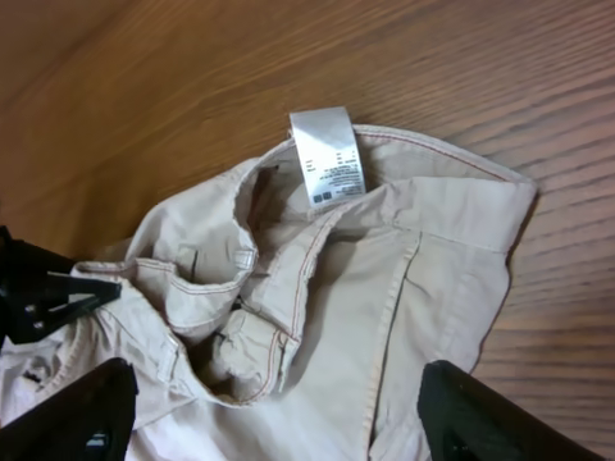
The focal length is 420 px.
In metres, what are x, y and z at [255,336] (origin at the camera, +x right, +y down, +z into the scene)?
(-0.035, 0.070, 0.274)

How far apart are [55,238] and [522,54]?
19.95 inches

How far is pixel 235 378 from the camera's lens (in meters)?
0.29

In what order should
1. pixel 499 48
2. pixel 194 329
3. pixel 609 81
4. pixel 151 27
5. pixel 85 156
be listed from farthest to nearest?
pixel 85 156 → pixel 151 27 → pixel 194 329 → pixel 499 48 → pixel 609 81

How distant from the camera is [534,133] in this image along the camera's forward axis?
24.7 centimetres

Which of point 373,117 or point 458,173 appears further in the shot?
point 373,117

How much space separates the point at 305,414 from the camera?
285 millimetres

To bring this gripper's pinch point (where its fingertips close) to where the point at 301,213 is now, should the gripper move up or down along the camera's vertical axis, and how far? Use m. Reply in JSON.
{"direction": "up", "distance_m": 0.047}

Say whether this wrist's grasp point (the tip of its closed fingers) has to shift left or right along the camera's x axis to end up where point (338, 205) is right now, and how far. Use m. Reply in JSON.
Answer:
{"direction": "right", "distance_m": 0.027}

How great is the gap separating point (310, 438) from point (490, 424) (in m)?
0.24

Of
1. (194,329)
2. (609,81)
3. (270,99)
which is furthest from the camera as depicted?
(270,99)

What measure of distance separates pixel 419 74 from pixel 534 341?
0.18 m

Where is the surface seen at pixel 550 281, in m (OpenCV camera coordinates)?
(0.134, 0.028, 0.240)

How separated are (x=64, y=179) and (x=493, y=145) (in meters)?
0.47

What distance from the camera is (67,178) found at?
479 millimetres

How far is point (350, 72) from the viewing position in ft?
1.00

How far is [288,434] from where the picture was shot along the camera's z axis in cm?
28.8

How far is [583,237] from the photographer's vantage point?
23.4 centimetres

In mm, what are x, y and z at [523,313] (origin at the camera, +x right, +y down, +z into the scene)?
(123, 47, 246)

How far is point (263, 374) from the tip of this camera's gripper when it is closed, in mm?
191

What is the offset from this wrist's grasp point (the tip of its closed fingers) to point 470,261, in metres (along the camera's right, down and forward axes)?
(0.102, -0.016, 0.154)

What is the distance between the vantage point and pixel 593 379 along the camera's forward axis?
22.9cm

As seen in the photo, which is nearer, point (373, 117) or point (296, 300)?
point (296, 300)

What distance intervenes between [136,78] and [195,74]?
0.286 feet

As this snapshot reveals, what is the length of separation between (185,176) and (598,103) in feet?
1.01

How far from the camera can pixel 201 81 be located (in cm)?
37.6

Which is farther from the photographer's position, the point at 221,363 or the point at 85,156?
the point at 85,156
